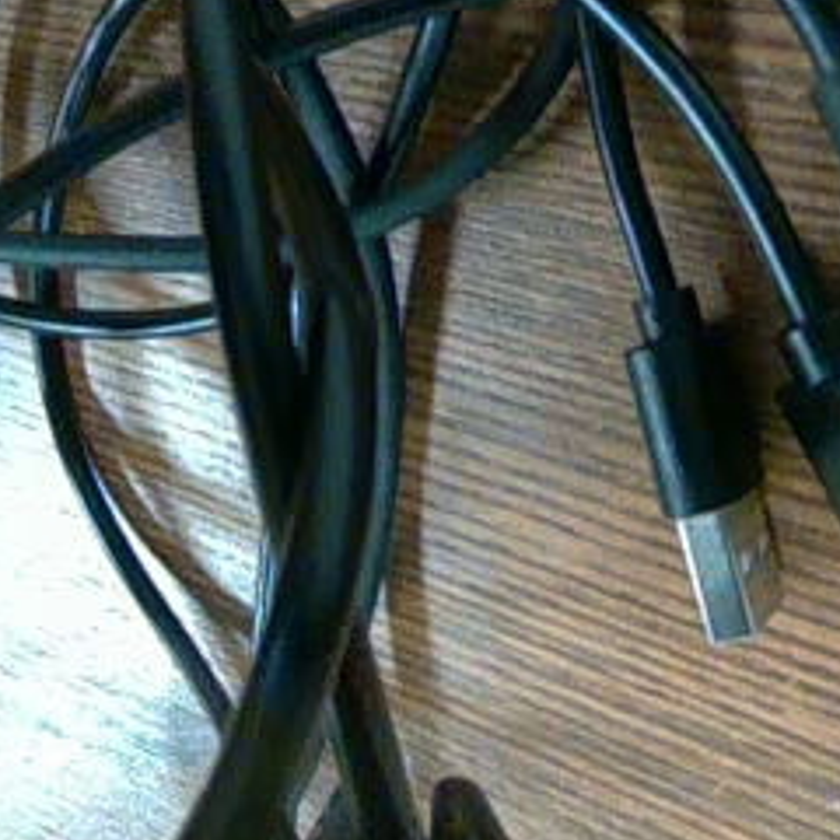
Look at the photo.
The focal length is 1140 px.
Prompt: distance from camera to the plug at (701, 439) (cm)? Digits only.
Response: 10.8

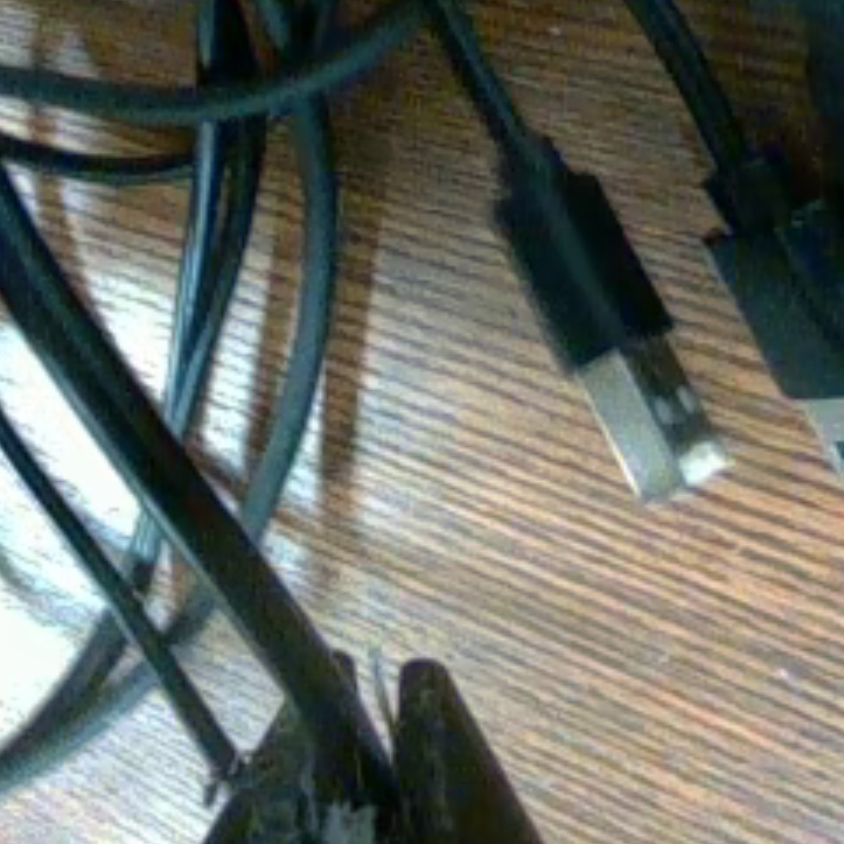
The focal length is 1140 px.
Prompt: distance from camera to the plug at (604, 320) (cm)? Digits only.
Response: 10.4

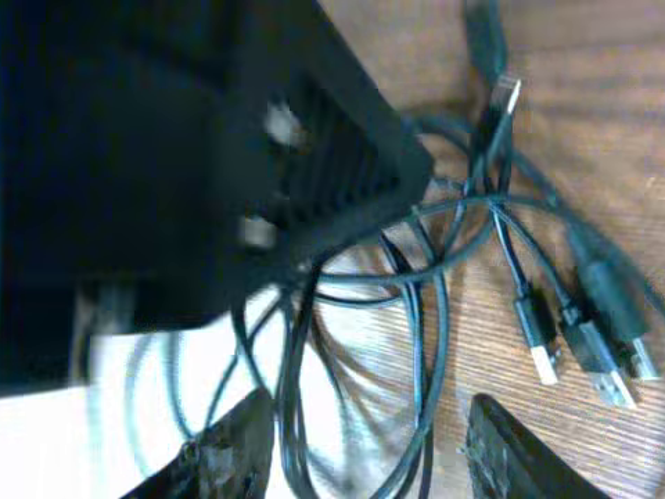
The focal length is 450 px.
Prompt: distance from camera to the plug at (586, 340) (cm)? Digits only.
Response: 14.1

